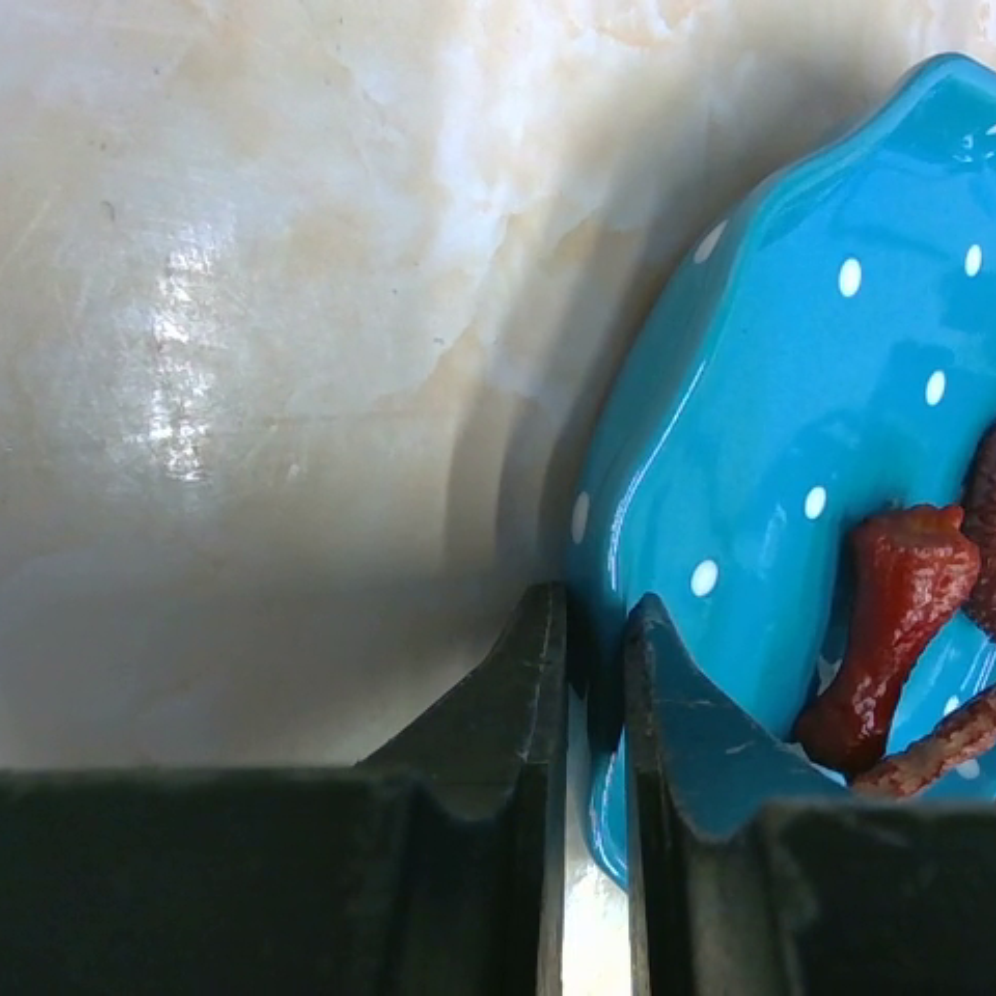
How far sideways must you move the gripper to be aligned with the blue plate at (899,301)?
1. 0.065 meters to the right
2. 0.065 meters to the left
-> 1
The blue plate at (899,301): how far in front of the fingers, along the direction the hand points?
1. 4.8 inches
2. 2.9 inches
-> 2
